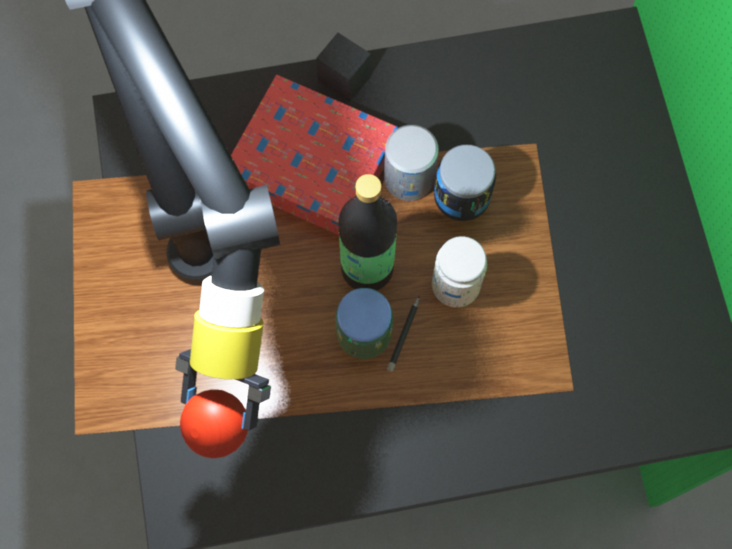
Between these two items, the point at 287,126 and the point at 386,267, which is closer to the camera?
the point at 386,267

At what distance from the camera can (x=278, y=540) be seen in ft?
7.191

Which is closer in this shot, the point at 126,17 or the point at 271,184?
the point at 126,17

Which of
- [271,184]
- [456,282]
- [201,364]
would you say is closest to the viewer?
[201,364]

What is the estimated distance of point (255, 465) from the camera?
1554 millimetres

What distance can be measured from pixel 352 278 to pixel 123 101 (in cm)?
46.8

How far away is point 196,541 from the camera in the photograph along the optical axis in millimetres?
1521

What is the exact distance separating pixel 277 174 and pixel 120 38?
1.767ft

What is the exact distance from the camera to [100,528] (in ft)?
7.211

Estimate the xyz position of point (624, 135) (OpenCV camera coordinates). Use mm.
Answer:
(391, -210, 1713)

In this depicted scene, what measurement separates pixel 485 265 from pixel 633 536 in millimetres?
921

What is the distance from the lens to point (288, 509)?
153.5cm

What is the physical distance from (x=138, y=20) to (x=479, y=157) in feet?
2.039

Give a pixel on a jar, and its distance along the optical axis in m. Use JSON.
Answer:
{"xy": [459, 271], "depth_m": 1.518}

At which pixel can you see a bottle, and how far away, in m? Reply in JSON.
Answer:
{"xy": [367, 236], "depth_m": 1.440}

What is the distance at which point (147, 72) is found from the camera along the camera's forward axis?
1.128 metres

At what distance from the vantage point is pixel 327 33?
2.545m

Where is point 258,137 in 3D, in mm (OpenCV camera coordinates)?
(-157, -199, 1651)

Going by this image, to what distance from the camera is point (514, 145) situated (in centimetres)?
170.7
